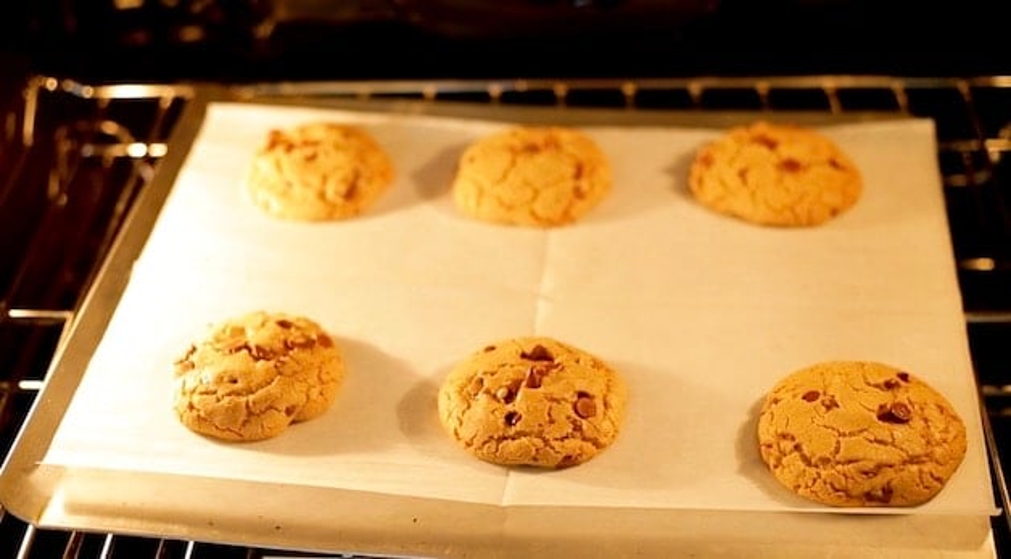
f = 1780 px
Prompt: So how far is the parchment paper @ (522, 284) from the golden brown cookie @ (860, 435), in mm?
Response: About 169 mm.

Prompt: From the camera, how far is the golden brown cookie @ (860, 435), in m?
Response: About 0.685 m.

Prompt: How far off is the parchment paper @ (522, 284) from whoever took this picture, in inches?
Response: About 30.6 in.

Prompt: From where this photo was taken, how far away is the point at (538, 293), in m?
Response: About 0.774 m.

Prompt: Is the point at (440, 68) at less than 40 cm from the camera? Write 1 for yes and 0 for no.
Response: 0

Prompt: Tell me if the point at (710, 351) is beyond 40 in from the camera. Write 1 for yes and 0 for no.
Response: 0

